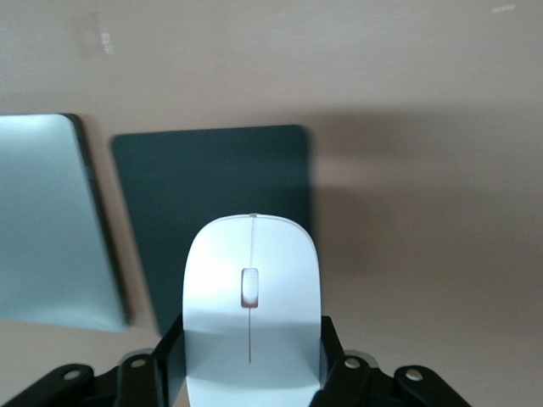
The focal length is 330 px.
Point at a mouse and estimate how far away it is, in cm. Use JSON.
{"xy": [251, 281], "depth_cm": 13.4}
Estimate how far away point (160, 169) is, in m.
0.260
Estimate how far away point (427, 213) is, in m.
0.233
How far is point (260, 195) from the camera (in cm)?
25.2
